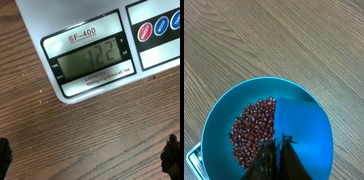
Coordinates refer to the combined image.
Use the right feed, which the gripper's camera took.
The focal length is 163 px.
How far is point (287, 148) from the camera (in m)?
0.079
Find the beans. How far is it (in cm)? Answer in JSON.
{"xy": [253, 131], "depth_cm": 25.5}
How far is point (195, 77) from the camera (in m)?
0.336
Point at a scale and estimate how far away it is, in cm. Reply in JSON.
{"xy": [194, 157], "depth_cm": 28.3}
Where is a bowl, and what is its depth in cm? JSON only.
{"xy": [217, 130], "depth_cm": 23.3}
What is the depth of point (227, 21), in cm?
36.6
